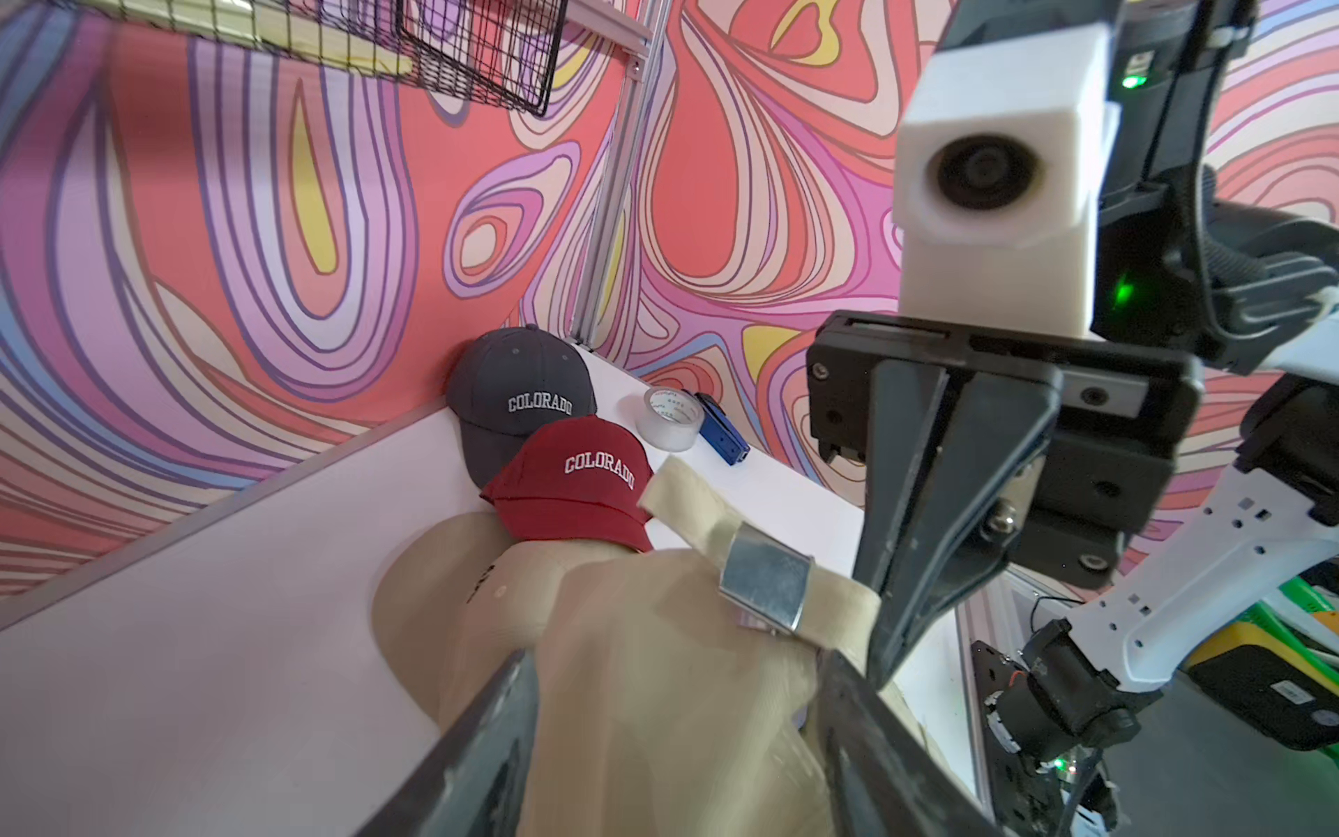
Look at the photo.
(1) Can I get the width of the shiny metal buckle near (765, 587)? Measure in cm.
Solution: 2.0 centimeters
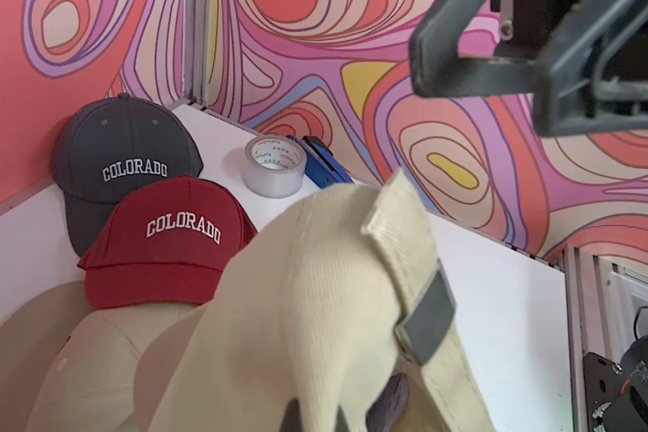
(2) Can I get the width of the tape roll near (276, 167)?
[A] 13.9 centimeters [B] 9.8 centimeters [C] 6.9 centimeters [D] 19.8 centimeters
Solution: B
